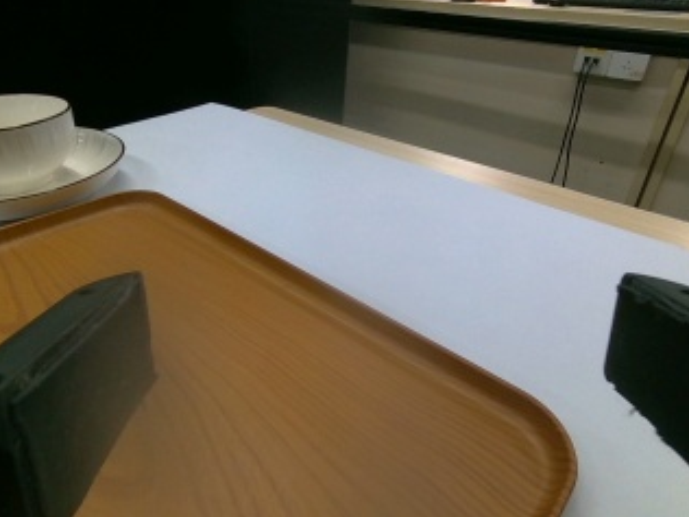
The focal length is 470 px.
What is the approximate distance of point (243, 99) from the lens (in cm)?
107.9

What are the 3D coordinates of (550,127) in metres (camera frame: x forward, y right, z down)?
(1.347, 0.583, -0.370)

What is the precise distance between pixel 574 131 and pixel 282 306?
130.1cm

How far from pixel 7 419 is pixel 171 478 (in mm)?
150

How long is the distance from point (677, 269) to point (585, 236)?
0.205ft

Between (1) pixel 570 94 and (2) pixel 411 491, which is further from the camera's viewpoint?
(1) pixel 570 94

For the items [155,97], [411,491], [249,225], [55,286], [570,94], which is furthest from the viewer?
[570,94]

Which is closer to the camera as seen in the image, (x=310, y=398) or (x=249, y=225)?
(x=310, y=398)

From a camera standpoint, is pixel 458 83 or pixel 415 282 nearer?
pixel 415 282

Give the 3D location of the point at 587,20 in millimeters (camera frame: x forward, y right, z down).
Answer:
(1084, 554, -542)

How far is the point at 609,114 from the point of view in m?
1.256

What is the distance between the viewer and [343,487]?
18.4 cm

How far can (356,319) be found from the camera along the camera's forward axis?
0.881ft

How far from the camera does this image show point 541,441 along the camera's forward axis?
0.665ft

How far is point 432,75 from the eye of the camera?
1502 mm

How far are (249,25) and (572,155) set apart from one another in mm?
935

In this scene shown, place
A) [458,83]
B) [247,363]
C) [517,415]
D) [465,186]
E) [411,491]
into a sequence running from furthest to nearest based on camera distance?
[458,83], [465,186], [247,363], [517,415], [411,491]

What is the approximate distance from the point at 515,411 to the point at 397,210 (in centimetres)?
21.3

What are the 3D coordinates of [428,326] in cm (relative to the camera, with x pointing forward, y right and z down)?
(27.3, 4.8, 3.9)

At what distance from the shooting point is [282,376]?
233mm

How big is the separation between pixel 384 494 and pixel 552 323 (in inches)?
5.95

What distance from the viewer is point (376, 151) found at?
56.5 centimetres

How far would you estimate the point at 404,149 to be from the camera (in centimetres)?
57.3
